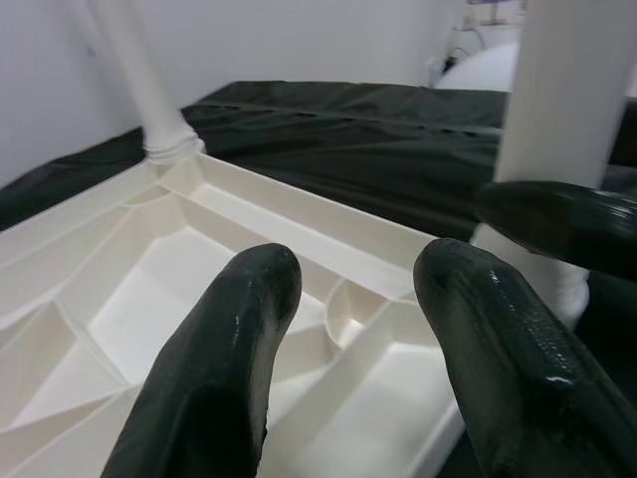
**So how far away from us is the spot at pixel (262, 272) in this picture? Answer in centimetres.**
Its depth is about 8.1 cm.

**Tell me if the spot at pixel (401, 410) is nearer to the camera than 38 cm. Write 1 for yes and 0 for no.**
1

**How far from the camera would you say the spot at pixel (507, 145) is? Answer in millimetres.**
Approximately 163 mm.

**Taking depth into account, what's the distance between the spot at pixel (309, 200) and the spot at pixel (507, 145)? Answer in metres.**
Estimated: 0.152 m.

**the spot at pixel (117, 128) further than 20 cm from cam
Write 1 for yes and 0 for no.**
1

